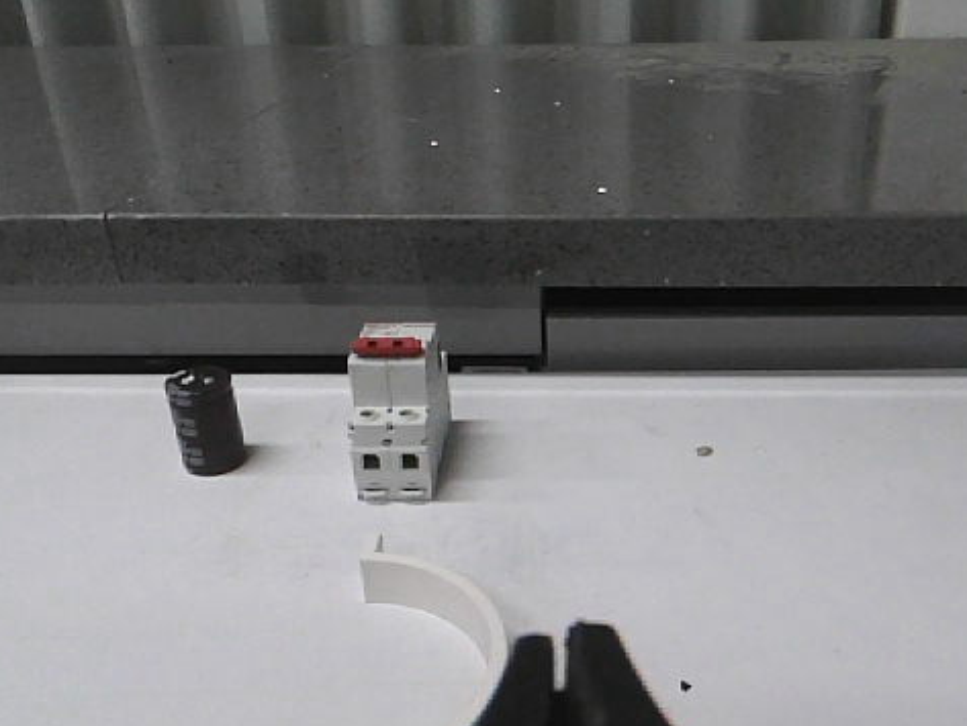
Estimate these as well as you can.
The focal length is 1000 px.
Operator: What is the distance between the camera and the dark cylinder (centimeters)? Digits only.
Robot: 47.0
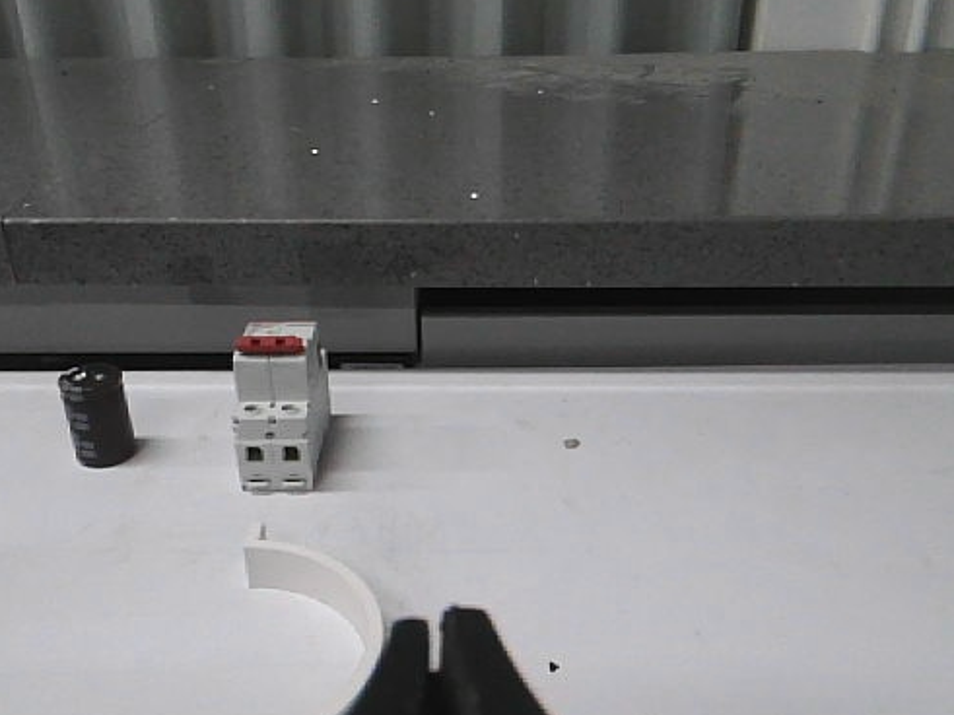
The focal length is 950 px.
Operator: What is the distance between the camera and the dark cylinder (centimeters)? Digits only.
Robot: 47.0
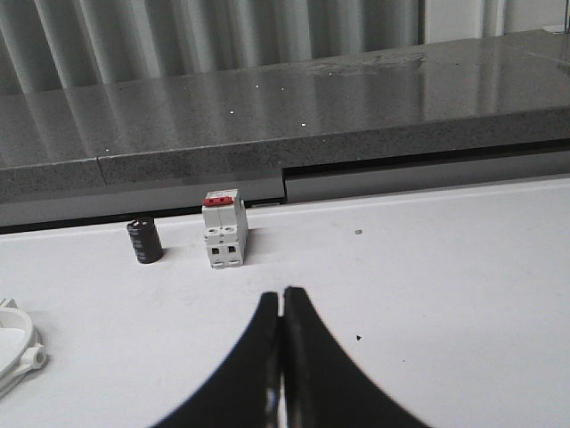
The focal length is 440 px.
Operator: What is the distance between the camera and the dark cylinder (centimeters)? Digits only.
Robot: 48.3
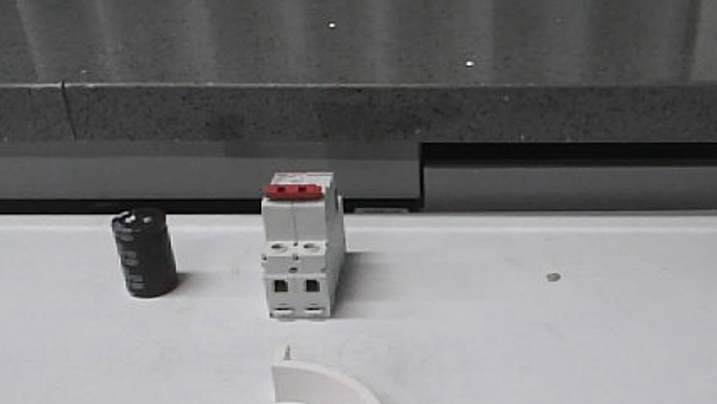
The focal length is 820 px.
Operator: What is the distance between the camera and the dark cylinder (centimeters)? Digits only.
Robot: 46.9
